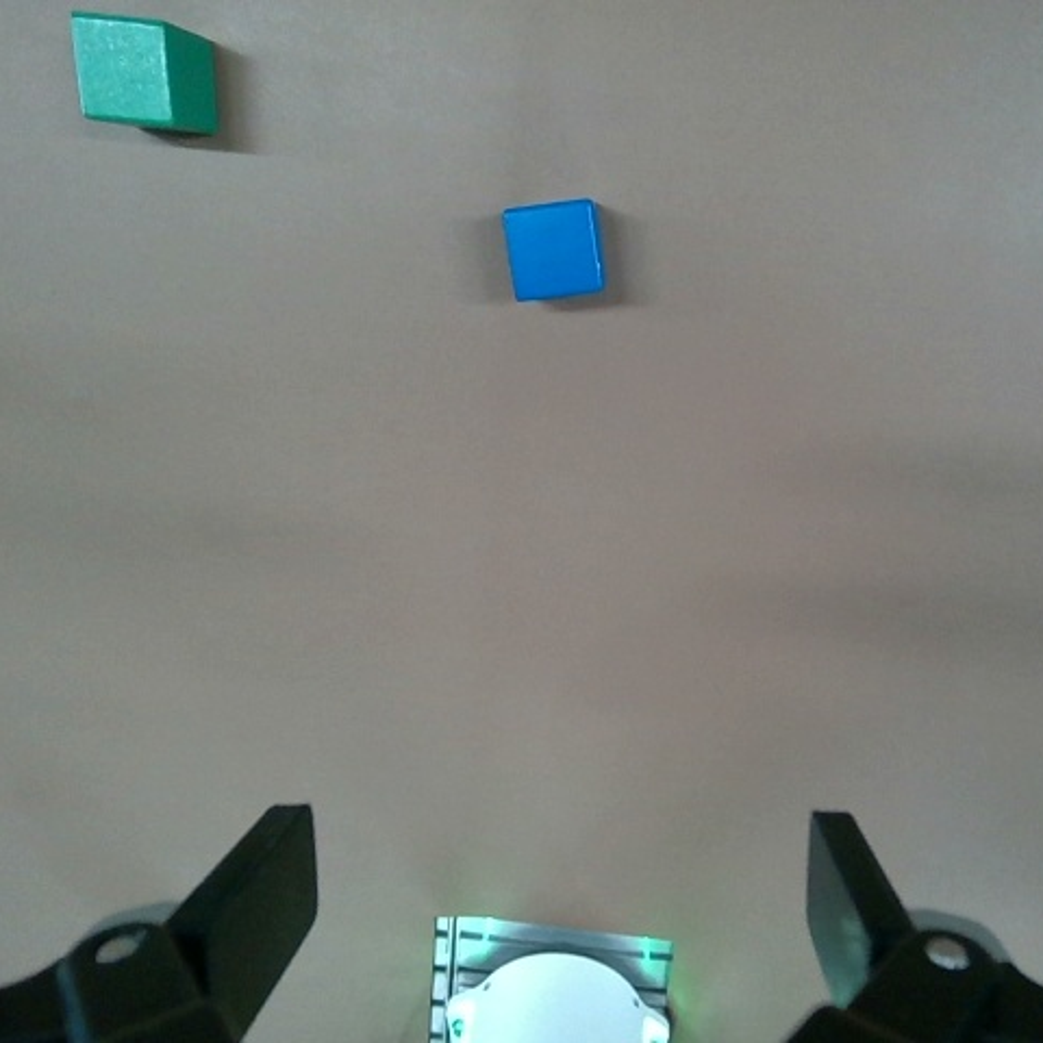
<question>What's the grasp width for the small plain blue cube, in metres? Answer in a sentence.</question>
<answer>My estimate is 0.051m.</answer>
